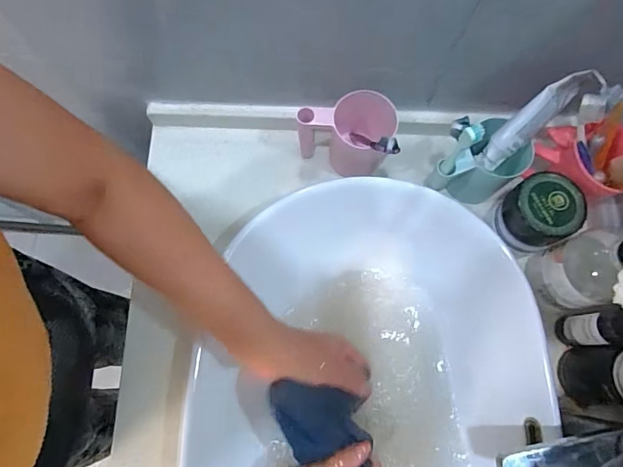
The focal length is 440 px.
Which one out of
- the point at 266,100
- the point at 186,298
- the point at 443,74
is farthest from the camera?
the point at 266,100

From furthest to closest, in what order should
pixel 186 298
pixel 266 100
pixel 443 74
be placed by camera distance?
pixel 266 100
pixel 443 74
pixel 186 298

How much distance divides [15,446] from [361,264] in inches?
15.20

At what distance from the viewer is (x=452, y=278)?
0.54 metres

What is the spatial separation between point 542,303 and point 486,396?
13.7 centimetres

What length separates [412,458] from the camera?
0.53 m

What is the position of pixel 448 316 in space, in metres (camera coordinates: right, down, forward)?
(0.173, 0.104, 0.551)

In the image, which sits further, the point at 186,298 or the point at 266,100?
the point at 266,100

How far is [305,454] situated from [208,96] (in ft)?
1.43

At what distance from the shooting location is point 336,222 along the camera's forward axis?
0.53 meters

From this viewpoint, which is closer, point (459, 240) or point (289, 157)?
point (459, 240)

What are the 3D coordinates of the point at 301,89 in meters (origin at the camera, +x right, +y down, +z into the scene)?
(-0.012, -0.179, 0.545)

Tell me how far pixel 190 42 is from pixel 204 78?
0.182 ft

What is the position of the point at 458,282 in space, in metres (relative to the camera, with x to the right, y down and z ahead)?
(0.181, 0.060, 0.538)

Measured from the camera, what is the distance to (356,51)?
480 mm

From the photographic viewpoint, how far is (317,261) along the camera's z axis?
54.5 centimetres

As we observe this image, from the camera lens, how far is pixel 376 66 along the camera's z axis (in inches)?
19.66

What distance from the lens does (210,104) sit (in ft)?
1.89

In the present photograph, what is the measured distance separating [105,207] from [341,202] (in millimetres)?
271

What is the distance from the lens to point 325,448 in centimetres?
44.9

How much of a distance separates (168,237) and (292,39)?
25.5 centimetres

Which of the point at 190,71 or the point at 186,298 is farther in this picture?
the point at 190,71

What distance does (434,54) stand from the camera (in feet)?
1.58
